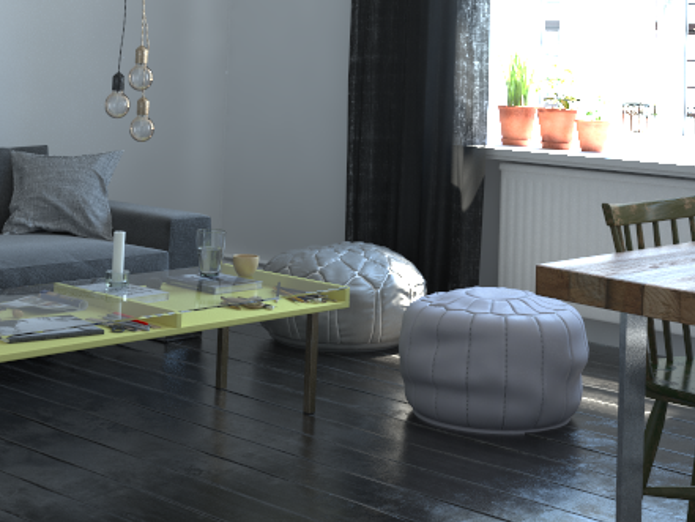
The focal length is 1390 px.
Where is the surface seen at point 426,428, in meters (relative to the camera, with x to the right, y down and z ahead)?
(0.25, 0.50, 4.51)

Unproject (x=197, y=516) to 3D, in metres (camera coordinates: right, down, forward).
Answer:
(-0.36, 0.61, 3.63)

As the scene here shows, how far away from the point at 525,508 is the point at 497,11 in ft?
10.0

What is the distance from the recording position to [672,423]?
4.64 metres

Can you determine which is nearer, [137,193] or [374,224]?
[374,224]

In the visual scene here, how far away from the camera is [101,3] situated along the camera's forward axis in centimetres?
654

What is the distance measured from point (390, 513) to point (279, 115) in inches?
139

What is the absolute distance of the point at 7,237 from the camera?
560cm

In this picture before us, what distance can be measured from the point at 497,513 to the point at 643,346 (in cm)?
89

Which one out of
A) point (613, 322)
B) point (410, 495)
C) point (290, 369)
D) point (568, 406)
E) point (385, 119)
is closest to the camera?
point (410, 495)

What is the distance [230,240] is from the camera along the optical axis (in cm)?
724

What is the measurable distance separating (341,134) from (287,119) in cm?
38

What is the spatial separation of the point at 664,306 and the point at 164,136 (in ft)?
14.8

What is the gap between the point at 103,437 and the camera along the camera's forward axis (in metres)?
4.29

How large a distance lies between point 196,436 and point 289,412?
0.40 m

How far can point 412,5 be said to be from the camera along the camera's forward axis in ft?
19.9

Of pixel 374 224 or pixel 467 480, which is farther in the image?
pixel 374 224

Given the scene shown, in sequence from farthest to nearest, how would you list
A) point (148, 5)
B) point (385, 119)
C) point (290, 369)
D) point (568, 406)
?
point (148, 5)
point (385, 119)
point (290, 369)
point (568, 406)

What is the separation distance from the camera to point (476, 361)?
4.40m

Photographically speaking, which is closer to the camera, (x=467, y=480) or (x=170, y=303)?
(x=467, y=480)

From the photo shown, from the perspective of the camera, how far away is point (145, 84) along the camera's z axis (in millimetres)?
4128

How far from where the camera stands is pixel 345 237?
649cm

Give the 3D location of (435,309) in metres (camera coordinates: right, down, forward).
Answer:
(0.28, 0.15, 4.52)
